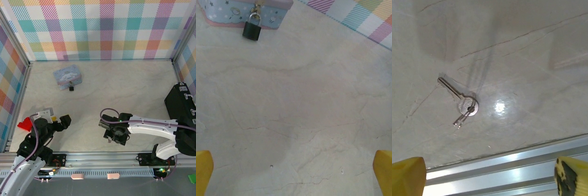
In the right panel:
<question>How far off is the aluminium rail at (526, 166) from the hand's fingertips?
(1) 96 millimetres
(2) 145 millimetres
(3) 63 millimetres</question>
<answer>(1)</answer>
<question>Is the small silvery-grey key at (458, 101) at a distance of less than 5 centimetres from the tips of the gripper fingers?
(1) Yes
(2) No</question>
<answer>(2)</answer>
